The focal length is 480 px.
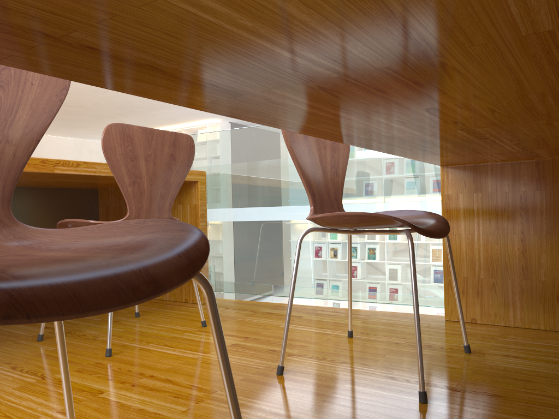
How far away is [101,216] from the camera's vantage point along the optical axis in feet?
8.44

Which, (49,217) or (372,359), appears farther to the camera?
(49,217)

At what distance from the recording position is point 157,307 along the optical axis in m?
2.14

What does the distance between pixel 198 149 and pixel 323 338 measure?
119 centimetres

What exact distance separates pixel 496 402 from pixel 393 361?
12.6 inches

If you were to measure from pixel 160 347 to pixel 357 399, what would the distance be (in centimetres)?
70

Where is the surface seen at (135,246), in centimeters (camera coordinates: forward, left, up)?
(53, 16, -4)

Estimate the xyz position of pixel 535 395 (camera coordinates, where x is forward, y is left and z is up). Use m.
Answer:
(1.04, -0.55, -0.40)

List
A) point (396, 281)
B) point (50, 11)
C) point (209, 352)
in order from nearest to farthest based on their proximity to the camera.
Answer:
point (50, 11)
point (209, 352)
point (396, 281)

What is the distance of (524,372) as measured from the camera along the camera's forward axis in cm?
118

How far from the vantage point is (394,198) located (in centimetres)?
188

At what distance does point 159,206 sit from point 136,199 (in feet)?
0.33

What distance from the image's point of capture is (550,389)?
1.07 metres

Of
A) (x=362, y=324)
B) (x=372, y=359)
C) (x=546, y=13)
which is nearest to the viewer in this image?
(x=546, y=13)

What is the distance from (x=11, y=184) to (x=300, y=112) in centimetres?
41

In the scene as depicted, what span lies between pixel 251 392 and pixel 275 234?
109 cm

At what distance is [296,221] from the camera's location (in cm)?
210

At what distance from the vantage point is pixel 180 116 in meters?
9.49

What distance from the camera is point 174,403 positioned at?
3.43 ft

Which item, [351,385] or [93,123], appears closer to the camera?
[351,385]

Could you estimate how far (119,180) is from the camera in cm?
149

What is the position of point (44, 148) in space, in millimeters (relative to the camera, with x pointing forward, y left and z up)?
(11138, 5407, 1413)

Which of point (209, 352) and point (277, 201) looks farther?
point (277, 201)
